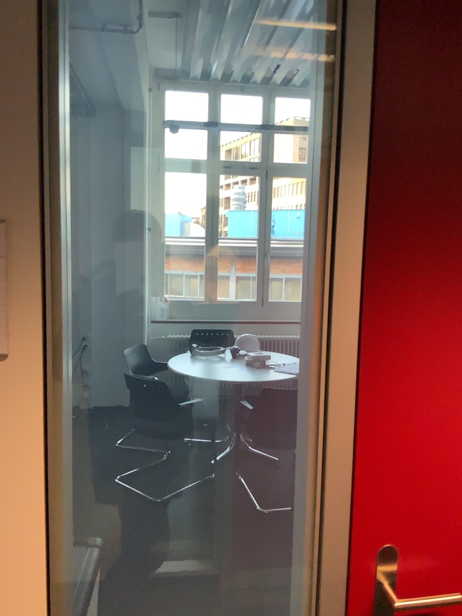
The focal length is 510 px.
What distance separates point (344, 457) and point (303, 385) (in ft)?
0.48

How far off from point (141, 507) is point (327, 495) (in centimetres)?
265

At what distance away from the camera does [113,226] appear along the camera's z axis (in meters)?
2.26

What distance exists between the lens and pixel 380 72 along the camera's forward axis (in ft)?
2.81

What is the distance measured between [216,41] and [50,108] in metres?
3.83

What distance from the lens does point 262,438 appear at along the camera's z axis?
11.6 feet

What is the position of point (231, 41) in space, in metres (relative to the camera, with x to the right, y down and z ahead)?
(0.01, -2.12, 4.15)

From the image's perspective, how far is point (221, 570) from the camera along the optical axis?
8.73 feet

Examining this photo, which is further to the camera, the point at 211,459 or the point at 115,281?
the point at 211,459

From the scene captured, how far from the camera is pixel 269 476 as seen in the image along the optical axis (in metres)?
3.69

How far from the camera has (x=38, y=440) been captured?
84 centimetres

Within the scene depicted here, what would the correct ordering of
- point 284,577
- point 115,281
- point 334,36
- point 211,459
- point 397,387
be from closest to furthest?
1. point 334,36
2. point 397,387
3. point 115,281
4. point 284,577
5. point 211,459

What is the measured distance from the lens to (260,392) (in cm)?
324

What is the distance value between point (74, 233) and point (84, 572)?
1.72m

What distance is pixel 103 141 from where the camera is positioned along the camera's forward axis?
2.27m

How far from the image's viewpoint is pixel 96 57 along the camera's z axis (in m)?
3.47

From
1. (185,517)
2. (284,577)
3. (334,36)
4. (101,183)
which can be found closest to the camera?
(334,36)

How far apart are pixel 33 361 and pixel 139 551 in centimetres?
234

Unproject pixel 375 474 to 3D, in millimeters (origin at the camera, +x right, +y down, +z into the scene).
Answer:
(264, 314, 928)

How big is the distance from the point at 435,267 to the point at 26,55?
756 millimetres

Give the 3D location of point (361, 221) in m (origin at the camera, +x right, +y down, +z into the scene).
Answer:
(0.22, -0.14, 0.88)

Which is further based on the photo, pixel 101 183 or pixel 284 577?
pixel 284 577

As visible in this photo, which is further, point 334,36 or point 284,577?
point 284,577
